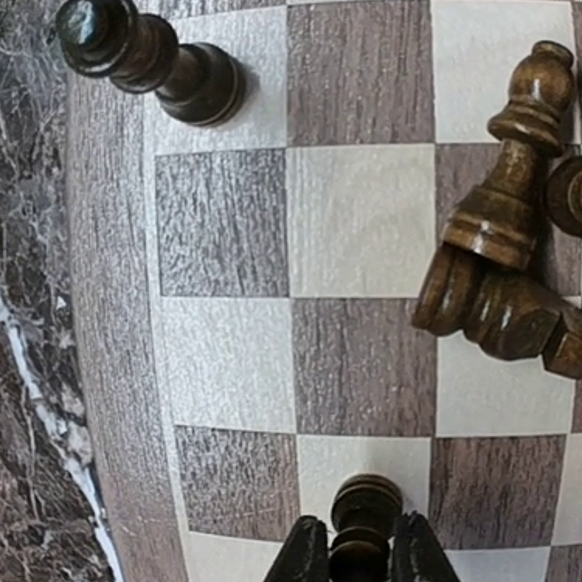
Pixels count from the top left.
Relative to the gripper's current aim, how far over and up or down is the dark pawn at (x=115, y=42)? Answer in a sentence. Centering the claw on the dark pawn at (x=115, y=42) means moving it 0.032 m to the left and 0.088 m up.
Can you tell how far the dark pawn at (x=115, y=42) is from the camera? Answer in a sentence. In this image, the depth of the dark pawn at (x=115, y=42) is roughly 0.061 m.
